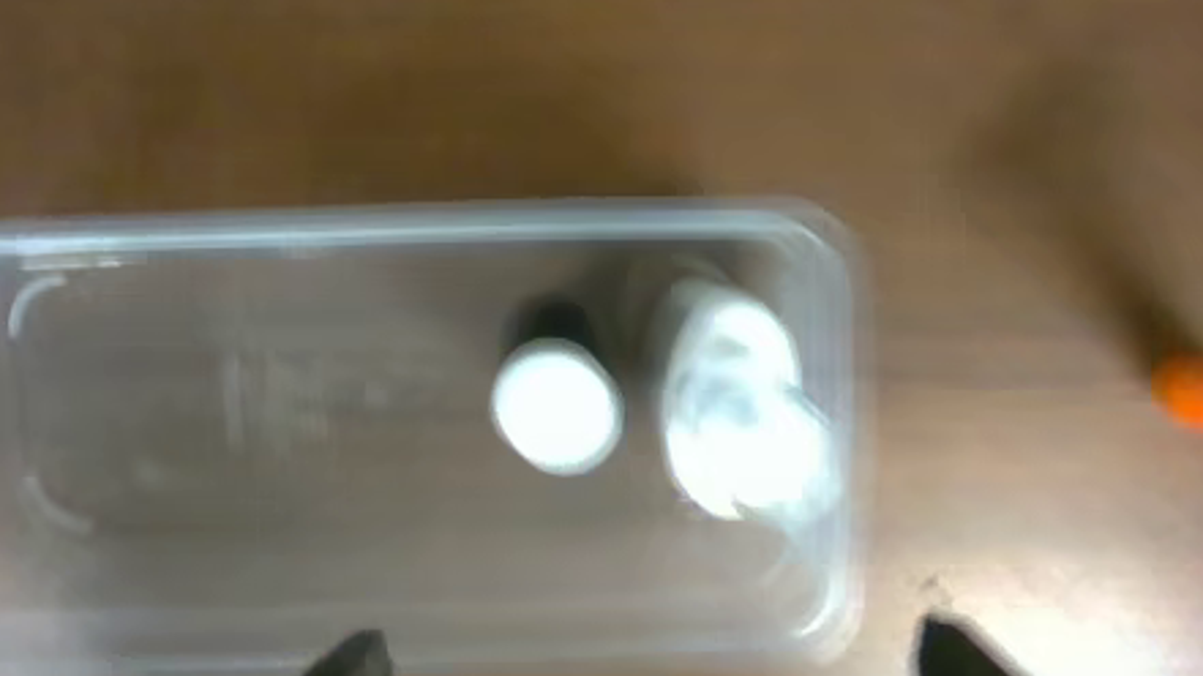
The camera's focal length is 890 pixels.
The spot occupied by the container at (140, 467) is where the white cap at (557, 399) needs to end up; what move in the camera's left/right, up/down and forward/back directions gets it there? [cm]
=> left by 18; down by 3; forward by 12
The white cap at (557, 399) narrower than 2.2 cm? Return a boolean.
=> False
